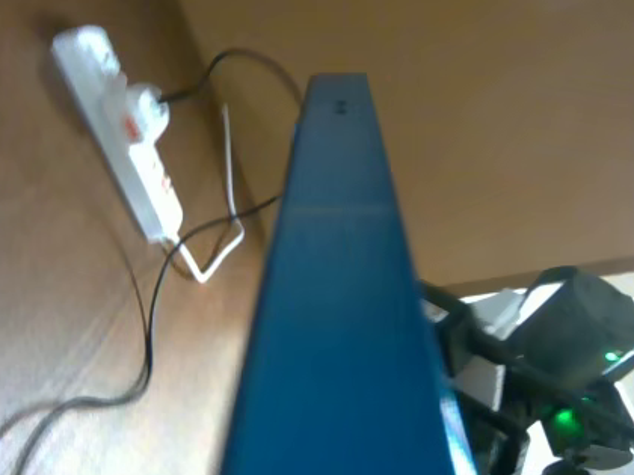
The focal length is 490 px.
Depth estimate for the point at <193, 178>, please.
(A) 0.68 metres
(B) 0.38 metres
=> A
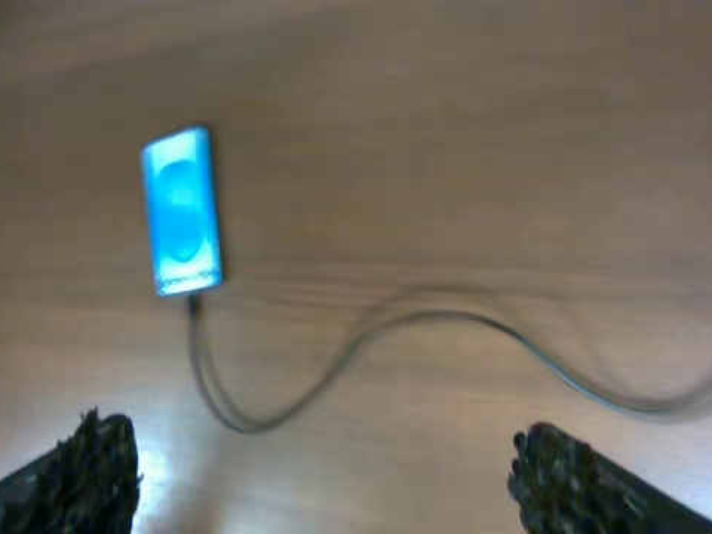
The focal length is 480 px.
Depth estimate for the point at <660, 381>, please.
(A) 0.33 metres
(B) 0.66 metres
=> A
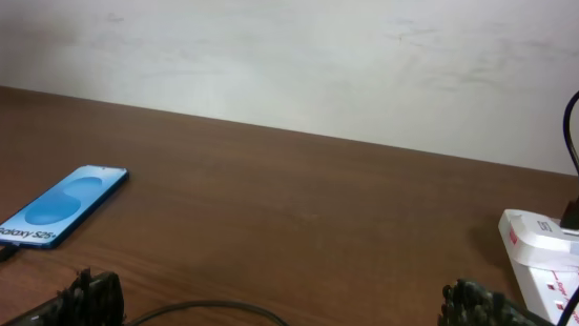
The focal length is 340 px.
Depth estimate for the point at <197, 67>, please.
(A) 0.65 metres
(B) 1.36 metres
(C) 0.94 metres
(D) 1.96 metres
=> A
